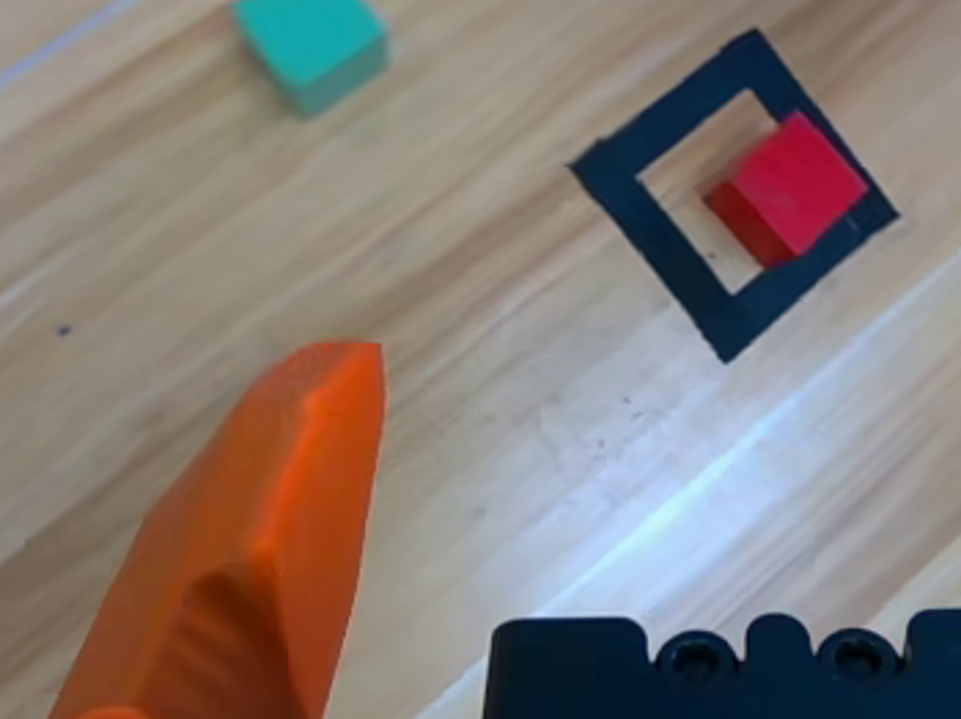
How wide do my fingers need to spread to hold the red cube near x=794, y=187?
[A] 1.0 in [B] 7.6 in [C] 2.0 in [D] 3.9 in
C
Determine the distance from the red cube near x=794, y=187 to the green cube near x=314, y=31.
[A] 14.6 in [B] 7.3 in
B
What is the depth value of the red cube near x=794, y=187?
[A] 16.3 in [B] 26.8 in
A
